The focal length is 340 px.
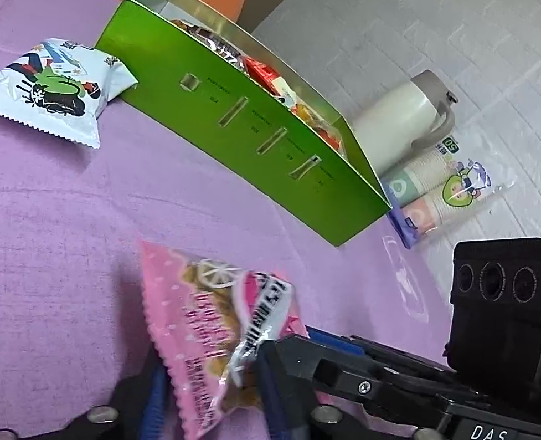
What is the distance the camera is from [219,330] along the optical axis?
10.8 centimetres

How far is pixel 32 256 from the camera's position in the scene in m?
0.109

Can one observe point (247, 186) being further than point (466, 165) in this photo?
No

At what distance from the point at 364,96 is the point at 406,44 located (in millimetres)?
189

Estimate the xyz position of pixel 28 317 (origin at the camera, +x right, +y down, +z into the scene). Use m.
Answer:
(-0.084, 0.033, 0.094)

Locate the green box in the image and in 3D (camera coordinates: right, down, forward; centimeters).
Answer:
[257, 134], at (-0.8, -6.4, 24.9)

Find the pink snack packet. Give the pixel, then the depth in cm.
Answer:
(213, 333), 10.6 cm

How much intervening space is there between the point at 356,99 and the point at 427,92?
0.816 feet

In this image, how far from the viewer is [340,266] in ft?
1.041

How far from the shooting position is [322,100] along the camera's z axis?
1.449 ft

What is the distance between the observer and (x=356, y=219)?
0.311 meters

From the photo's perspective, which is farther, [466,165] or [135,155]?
[466,165]

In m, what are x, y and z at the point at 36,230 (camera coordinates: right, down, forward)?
(-0.095, 0.002, 0.116)

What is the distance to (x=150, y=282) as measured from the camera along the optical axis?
11.0 cm

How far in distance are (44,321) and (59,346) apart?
0.011 m

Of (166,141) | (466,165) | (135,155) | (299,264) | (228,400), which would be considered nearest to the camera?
(228,400)

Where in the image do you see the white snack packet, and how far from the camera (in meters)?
(47, 90), 0.135 meters

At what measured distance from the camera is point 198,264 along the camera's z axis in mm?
122

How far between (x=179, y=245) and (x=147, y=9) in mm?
155

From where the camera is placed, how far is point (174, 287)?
0.112 metres
